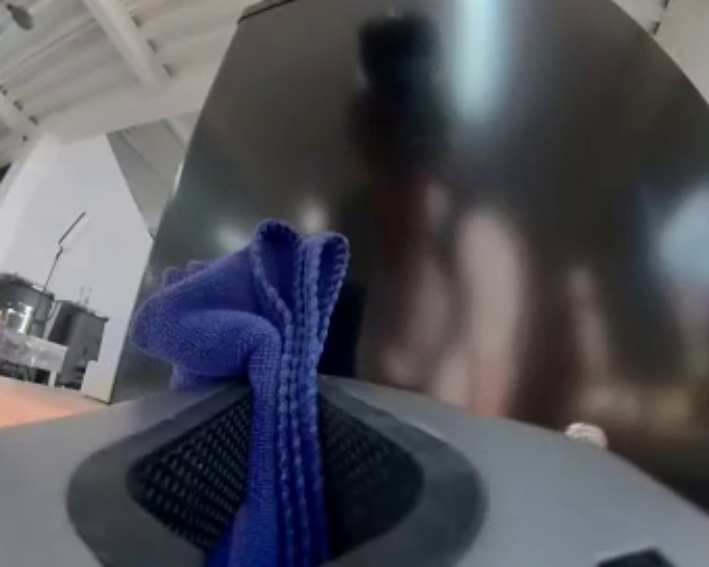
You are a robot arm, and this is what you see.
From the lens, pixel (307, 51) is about 17.1 cm away.
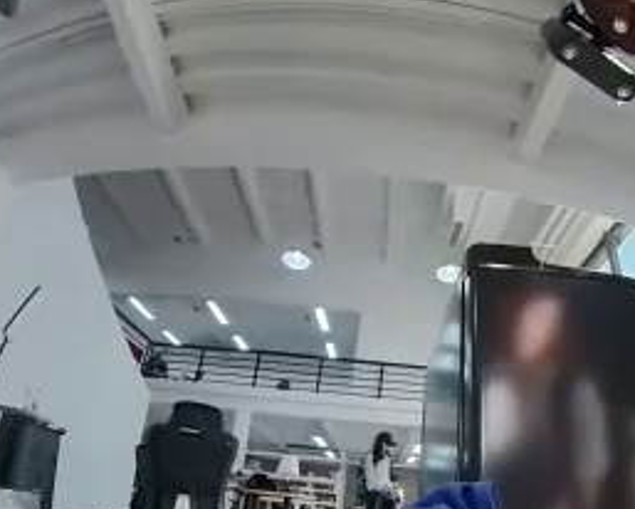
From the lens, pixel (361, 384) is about 566.9 cm away.
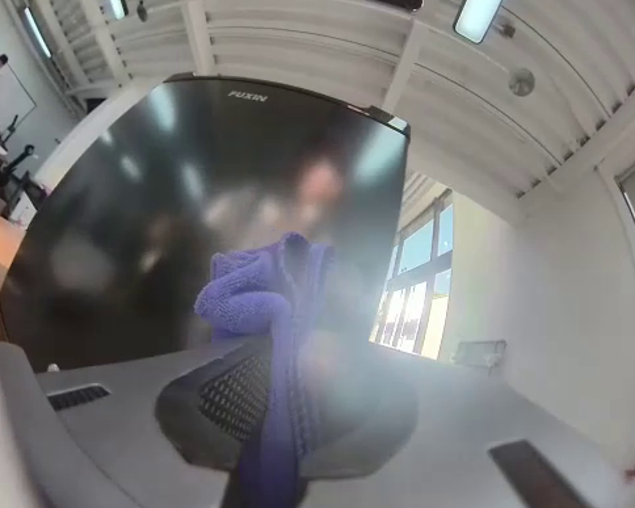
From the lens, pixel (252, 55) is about 132.0 cm away.
